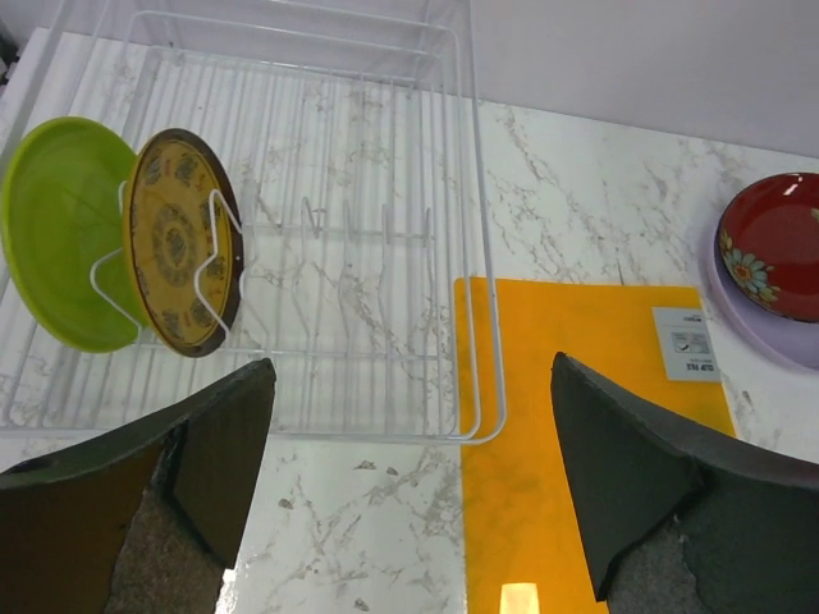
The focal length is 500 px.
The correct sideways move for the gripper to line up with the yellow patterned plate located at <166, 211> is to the left.
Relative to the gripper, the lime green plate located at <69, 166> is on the left.
